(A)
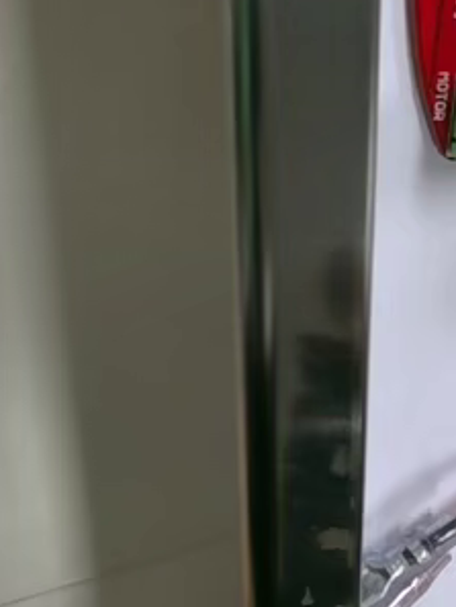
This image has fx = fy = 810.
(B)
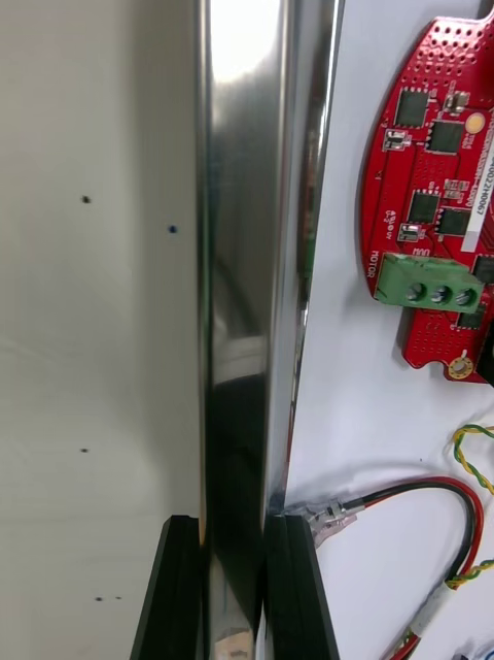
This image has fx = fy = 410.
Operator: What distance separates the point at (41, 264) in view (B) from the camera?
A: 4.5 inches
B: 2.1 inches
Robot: A
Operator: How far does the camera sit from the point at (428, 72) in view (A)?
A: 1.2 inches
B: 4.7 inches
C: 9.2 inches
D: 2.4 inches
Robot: B
